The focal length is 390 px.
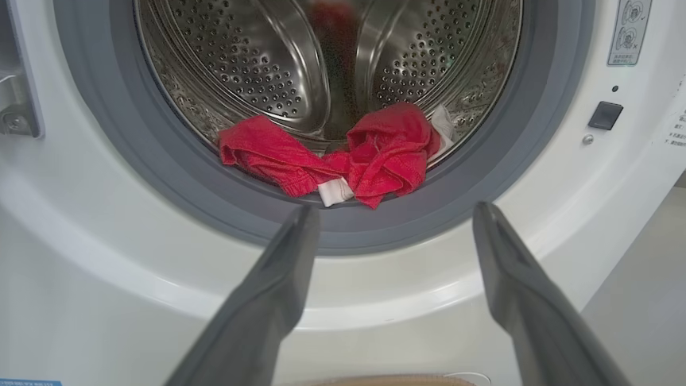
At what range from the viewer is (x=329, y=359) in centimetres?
44.5

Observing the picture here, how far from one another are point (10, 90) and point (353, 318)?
32.2 cm

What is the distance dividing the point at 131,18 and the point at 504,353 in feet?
1.631

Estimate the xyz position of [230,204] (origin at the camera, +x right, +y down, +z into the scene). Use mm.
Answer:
(-86, 9, 321)

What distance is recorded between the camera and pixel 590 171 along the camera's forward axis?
0.317 m

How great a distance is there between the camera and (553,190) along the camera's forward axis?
0.329m

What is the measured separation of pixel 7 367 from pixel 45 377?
33mm

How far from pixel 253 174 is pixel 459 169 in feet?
0.615

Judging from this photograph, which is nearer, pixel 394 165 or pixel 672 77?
pixel 672 77

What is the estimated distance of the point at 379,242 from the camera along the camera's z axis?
366mm

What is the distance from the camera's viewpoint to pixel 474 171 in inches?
13.41

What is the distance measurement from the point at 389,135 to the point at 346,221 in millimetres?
113

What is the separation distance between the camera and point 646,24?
24.2cm

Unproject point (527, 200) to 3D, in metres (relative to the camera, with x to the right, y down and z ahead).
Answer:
(0.169, 0.007, 0.337)

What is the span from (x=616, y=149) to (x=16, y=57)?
0.425 metres

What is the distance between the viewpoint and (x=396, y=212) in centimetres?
36.3

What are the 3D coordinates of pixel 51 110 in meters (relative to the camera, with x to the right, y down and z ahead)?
(-0.178, -0.051, 0.256)

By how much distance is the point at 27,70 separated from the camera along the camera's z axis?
0.775 ft

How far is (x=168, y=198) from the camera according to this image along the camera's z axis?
0.305m

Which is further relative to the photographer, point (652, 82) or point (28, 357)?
point (28, 357)
